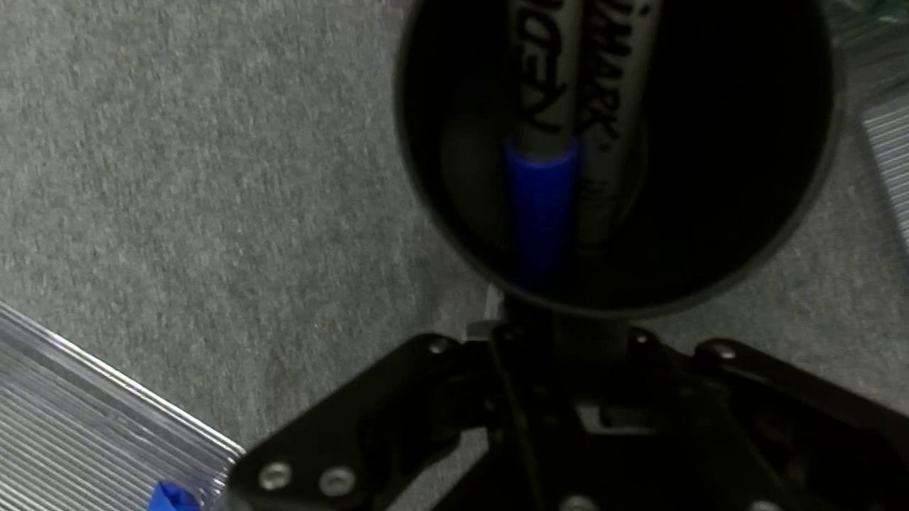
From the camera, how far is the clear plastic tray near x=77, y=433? 21.4 centimeters
